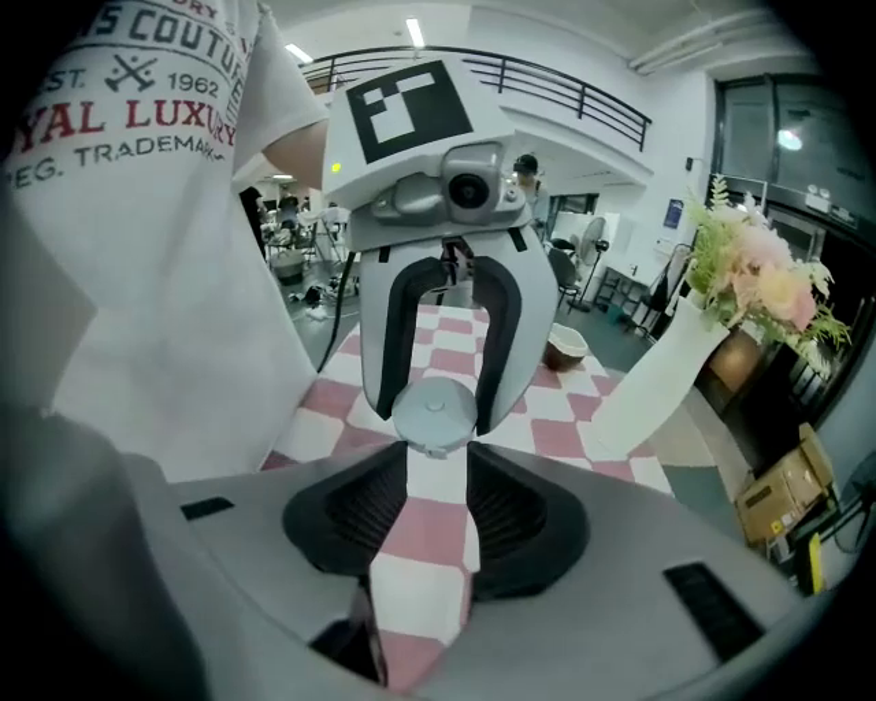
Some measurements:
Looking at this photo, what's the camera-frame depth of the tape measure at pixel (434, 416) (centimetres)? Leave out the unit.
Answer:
12.1
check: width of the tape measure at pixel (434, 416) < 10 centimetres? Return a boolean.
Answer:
True
